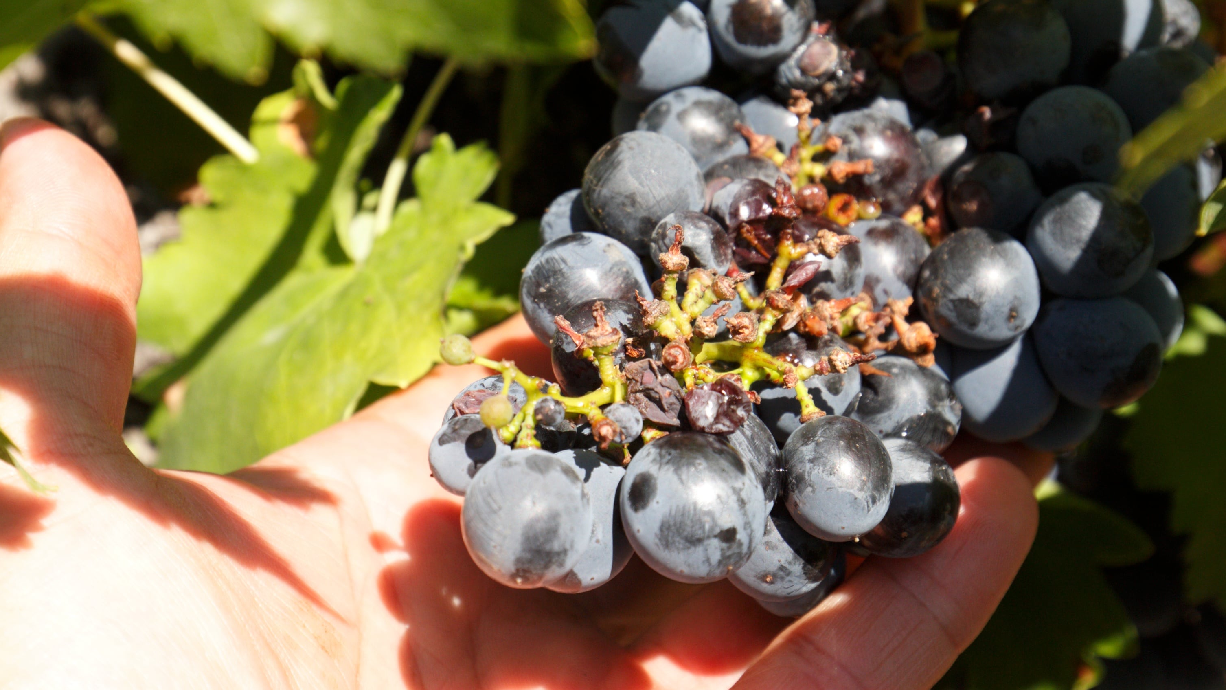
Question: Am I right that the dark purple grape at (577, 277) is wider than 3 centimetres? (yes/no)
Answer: No

